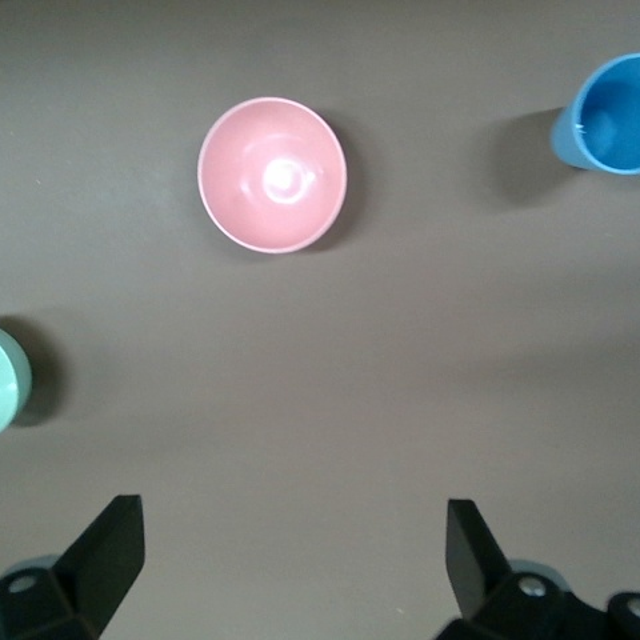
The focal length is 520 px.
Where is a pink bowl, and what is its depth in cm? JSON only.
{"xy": [272, 160], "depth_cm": 49.9}
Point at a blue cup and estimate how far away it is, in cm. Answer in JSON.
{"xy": [631, 116], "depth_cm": 43.5}
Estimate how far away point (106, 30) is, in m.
0.51
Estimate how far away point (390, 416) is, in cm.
55.1
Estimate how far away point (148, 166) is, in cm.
52.9
